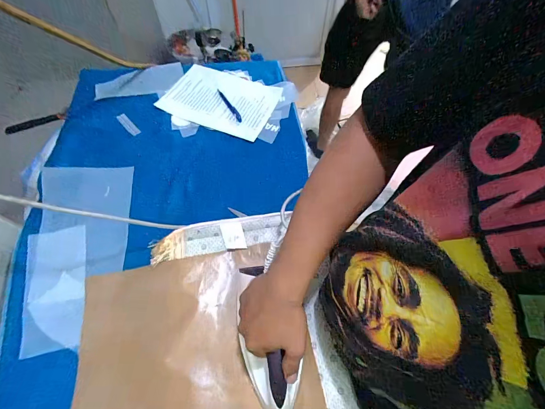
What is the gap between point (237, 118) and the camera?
75.3 cm

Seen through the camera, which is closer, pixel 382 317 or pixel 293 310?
pixel 382 317

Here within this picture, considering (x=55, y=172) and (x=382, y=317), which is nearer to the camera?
(x=382, y=317)

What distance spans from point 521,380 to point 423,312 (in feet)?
0.25

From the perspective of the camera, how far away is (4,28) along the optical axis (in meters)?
0.83

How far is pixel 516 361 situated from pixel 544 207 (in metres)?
0.10

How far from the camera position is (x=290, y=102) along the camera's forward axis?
0.78 meters

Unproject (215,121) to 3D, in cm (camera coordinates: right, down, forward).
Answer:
(-15.2, -22.1, 74.7)

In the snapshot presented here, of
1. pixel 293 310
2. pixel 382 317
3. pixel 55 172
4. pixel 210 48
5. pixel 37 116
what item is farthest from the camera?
pixel 210 48

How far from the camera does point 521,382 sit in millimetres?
171

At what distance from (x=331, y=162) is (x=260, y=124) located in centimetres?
44.7

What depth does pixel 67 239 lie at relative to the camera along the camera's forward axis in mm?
581

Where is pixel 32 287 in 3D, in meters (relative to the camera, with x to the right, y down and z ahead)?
(-0.452, 0.157, 0.528)

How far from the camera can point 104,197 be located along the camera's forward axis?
26.44 inches

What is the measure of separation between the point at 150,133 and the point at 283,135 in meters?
0.35

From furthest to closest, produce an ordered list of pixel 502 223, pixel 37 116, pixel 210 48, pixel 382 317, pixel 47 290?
pixel 210 48 → pixel 37 116 → pixel 47 290 → pixel 382 317 → pixel 502 223

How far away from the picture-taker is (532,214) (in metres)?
0.16

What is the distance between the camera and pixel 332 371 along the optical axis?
17.91 inches

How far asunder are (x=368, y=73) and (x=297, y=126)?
90.9 centimetres

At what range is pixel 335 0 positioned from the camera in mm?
1674

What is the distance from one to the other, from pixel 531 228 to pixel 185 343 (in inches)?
21.32

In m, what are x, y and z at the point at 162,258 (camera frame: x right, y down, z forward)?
(-0.212, 0.105, 0.539)

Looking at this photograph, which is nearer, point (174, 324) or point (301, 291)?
point (301, 291)
